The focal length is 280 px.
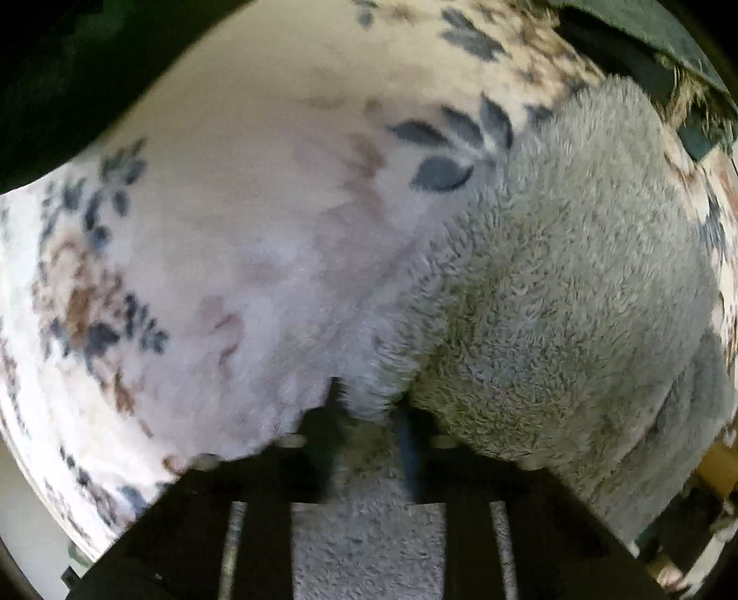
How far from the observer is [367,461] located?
0.297 feet

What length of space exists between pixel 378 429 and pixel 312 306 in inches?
1.82

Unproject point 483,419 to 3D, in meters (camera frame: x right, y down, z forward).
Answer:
(0.043, 0.039, 0.091)

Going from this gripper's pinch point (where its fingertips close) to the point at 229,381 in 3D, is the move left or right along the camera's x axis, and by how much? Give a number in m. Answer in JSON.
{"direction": "left", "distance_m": 0.045}

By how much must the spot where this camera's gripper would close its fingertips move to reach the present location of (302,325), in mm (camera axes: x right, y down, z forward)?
(-19, -32, -44)

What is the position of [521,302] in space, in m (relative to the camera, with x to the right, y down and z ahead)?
(0.051, -0.002, 0.082)

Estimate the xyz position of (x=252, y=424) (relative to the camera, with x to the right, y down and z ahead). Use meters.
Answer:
(-0.038, 0.039, 0.089)

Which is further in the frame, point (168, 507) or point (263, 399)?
point (263, 399)

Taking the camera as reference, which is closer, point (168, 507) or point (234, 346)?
point (168, 507)

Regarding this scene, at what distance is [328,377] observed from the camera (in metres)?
0.091

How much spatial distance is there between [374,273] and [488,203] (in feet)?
0.139

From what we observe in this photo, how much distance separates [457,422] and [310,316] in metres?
0.062

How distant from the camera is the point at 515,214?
7.8cm

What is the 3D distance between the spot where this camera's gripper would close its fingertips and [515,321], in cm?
7.4

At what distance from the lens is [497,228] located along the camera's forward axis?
80 mm

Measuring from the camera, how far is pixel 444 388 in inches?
3.63

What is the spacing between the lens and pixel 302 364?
0.089m

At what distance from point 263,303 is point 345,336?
27mm

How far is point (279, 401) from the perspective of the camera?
0.090 metres

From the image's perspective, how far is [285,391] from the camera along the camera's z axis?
90 millimetres

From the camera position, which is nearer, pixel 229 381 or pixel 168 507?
pixel 168 507

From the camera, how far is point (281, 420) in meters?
0.090

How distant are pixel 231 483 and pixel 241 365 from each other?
0.127 feet

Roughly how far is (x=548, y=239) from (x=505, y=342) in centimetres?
3.7
